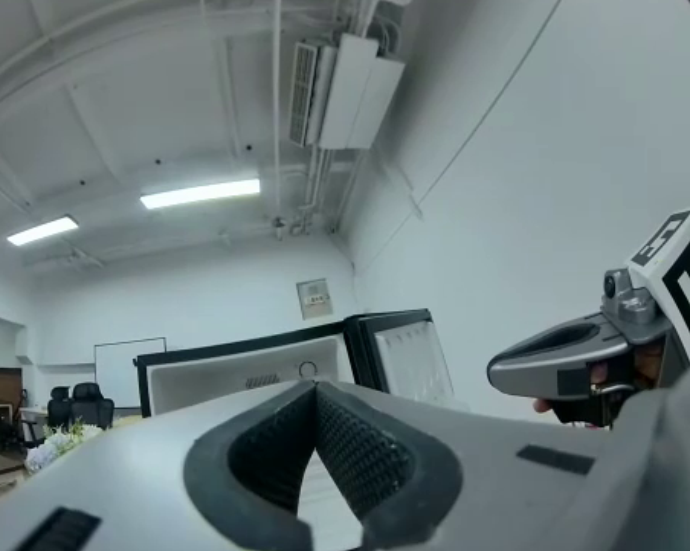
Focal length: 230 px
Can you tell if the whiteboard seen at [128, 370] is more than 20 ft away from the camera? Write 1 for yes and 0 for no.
0

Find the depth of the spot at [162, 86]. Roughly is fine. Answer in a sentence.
The image puts the spot at [162, 86] at a depth of 4 ft.

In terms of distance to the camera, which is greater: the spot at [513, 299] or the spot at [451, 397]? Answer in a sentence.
Measured from the camera, the farther of the spot at [513, 299] and the spot at [451, 397] is the spot at [513, 299].

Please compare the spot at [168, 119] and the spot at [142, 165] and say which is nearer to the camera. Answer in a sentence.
Looking at the spot at [168, 119] and the spot at [142, 165], what sits nearer the lens is the spot at [168, 119].

